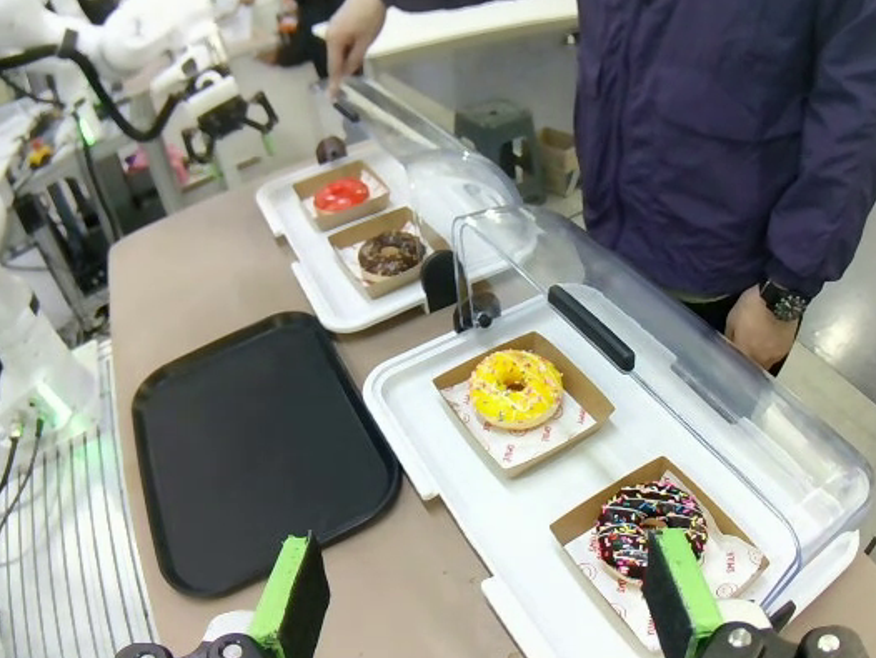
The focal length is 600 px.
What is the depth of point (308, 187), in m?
0.96
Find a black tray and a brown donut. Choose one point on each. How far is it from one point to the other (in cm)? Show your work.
Black tray: pixel (262, 443), depth ≈ 60.2 cm
Brown donut: pixel (387, 255), depth ≈ 77.5 cm
Offset across the image ≈ 24.7 cm
Depth offset = 77.5 − 60.2 = 17.3 cm
Straight-line distance = √(offset across the image² + depth offset²) = √(24.7² + 17.3²) = 30.2 cm
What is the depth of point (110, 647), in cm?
53.5
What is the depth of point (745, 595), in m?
0.44
